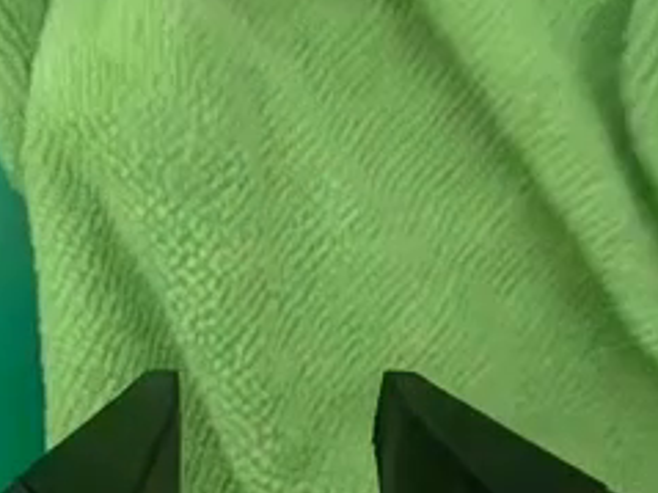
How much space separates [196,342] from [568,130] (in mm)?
69

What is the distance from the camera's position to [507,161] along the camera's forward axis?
0.156m

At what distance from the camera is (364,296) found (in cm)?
14.4

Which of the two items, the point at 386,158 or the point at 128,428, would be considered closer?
the point at 128,428

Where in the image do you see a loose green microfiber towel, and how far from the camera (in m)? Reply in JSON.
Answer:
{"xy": [439, 114], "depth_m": 0.153}

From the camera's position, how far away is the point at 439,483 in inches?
3.35

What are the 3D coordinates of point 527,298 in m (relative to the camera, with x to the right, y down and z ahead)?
(0.032, 0.009, 0.156)

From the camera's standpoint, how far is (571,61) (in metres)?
0.155

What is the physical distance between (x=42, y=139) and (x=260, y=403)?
51 millimetres

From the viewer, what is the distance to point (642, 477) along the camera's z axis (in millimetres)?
159

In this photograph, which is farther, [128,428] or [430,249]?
[430,249]

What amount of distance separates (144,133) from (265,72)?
0.079ft

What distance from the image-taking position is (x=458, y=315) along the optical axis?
0.151 metres

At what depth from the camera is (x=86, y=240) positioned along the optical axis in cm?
13.1

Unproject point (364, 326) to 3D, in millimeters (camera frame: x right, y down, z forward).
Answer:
(5, 13, 144)

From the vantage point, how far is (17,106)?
134 mm

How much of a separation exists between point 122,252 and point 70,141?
18 millimetres
